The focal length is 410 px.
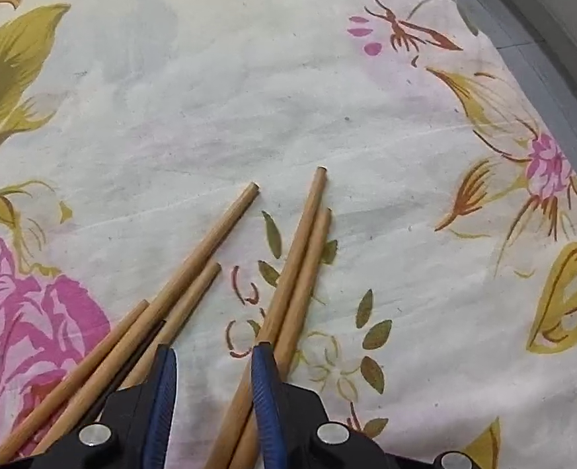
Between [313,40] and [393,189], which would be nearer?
[393,189]

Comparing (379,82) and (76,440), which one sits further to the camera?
(379,82)

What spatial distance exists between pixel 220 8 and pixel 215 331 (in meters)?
0.165

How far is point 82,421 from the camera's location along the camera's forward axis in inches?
5.24

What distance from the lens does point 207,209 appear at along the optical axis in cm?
15.9

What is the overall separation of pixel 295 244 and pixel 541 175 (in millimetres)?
114

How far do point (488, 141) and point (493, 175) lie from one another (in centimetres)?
1.6

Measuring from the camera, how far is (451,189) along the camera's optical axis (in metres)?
0.154

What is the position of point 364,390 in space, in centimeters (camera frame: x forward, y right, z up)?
(13.4, 2.8, -5.3)

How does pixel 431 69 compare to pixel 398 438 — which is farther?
pixel 431 69

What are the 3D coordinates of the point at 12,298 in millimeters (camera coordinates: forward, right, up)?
(152, -124, -28)

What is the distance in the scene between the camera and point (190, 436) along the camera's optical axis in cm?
13.2

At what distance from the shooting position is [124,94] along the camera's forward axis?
0.180 metres

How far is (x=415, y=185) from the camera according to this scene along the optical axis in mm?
156

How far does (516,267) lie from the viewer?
0.141 m

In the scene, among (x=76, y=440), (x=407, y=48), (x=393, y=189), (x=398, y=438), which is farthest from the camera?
(x=407, y=48)

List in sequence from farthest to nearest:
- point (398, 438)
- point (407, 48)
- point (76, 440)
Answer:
point (407, 48), point (398, 438), point (76, 440)

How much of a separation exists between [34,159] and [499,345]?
0.732 ft

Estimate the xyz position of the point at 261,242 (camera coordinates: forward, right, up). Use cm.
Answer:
(15.3, -1.0, -0.3)

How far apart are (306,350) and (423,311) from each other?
45 mm

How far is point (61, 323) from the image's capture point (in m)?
0.148

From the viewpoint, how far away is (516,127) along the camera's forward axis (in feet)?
0.527

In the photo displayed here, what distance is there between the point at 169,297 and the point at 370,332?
7.5 centimetres
